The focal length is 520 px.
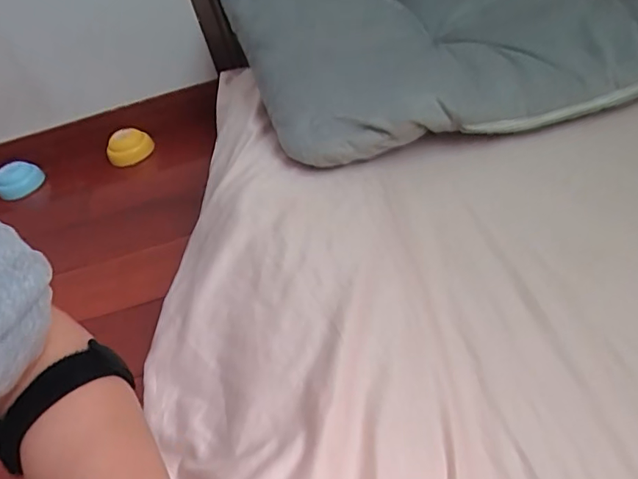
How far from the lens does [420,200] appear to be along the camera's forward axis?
0.55 metres

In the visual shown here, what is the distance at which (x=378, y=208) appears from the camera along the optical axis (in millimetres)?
553

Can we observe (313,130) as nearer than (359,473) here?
No

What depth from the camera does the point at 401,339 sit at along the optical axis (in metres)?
0.42

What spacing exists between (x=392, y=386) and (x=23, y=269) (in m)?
0.26

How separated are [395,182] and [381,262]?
5.50 inches

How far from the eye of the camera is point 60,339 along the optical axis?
293 mm

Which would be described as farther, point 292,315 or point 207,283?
point 207,283

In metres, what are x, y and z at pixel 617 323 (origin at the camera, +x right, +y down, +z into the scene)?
(0.245, 0.069, 0.426)

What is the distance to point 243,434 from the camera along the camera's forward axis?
393mm

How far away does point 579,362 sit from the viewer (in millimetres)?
409

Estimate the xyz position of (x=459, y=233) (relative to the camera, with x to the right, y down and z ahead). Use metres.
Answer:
(0.140, -0.006, 0.517)

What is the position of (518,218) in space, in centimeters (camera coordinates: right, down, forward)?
(20.1, -2.1, 52.2)

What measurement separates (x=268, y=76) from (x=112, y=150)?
412 millimetres

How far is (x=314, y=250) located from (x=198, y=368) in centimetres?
15.1

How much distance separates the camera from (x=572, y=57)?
67.9cm

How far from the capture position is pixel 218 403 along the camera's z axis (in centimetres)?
43.1

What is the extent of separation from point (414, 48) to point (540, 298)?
1.278ft

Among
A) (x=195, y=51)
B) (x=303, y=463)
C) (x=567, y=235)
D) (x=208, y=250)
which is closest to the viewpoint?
(x=303, y=463)

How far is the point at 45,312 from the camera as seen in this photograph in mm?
263

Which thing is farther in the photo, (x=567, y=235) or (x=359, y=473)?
(x=567, y=235)

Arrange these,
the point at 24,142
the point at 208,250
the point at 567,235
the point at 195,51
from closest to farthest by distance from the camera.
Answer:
the point at 567,235 < the point at 208,250 < the point at 195,51 < the point at 24,142

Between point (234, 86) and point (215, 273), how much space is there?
44.0 centimetres
